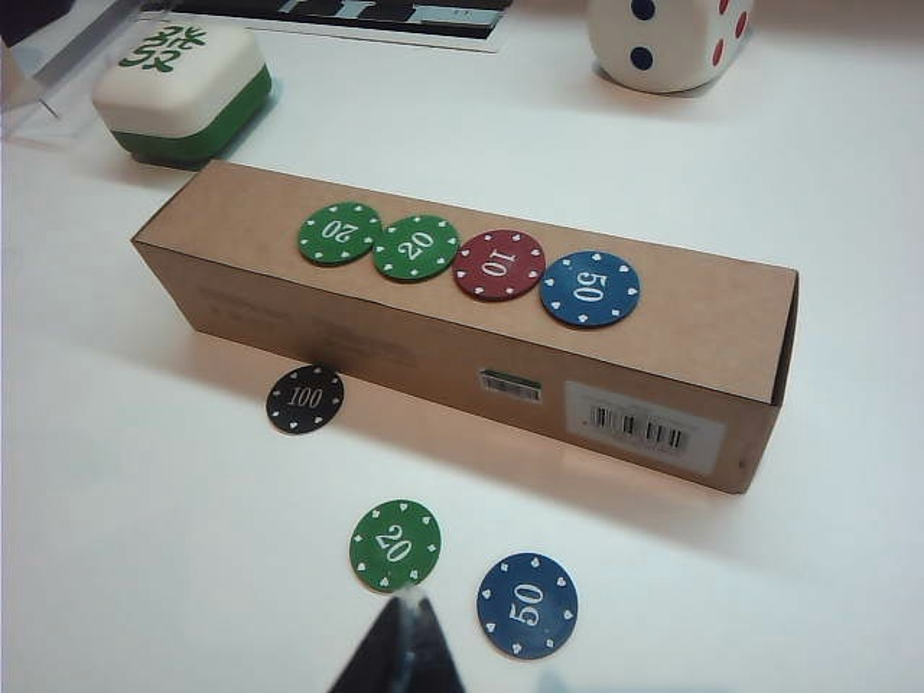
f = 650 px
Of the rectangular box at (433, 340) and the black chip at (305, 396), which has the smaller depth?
rectangular box
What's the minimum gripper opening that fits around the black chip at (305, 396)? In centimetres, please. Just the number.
4.0
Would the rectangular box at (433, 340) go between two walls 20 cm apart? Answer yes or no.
Yes.
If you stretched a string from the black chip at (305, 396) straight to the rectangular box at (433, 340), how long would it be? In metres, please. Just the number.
0.090
